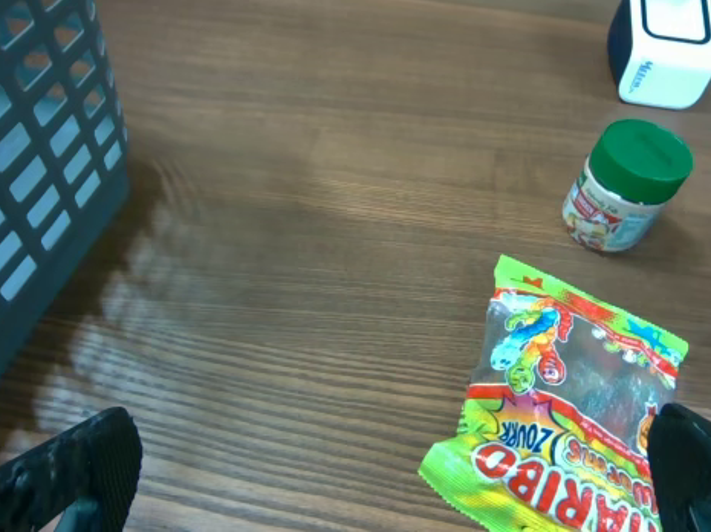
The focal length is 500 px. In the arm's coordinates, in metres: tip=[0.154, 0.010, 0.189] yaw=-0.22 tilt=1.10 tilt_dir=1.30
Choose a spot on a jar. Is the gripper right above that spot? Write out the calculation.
Jar: pixel (638, 164)
Where the gripper would land: below the image
Error right in the image ≈ 0.177 m
Error up in the image ≈ 0.226 m
Image right, in the arm's axes = (cos(yaw), sin(yaw)) = (cos(-0.22), sin(-0.22)) = (0.976, -0.218)
Image up, in the arm's axes = (-sin(yaw), cos(yaw)) = (0.218, 0.976)
Move = error right × image right + error up × image up = 0.177 × (0.976, -0.218) + 0.226 × (0.218, 0.976) = (0.222, 0.182) m
Goal = tip + move = (0.154, 0.010) + (0.222, 0.182) = (0.376, 0.192) m
Length of the move = √(0.222² + 0.182²) = 0.287 m
Lined up (within 0.02 m)? 0.287 ≥ 0.02, so no
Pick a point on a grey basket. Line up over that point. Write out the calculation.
Grey basket: pixel (17, 133)
Where the gripper would land: below the image
Error right in the image ≈ -0.188 m
Error up in the image ≈ 0.171 m
Image right, in the arm's axes = (cos(yaw), sin(yaw)) = (cos(-0.22), sin(-0.22)) = (0.976, -0.218)
Image up, in the arm's axes = (-sin(yaw), cos(yaw)) = (0.218, 0.976)
Move = error right × image right + error up × image up = -0.188 × (0.976, -0.218) + 0.171 × (0.218, 0.976) = (-0.146, 0.208) m
Goal = tip + move = (0.154, 0.010) + (-0.146, 0.208) = (0.008, 0.218) m
Length of the move = √((-0.146)² + 0.208²) = 0.254 m
Lined up already (within 0.02 m)? 0.254 ≥ 0.02, so no
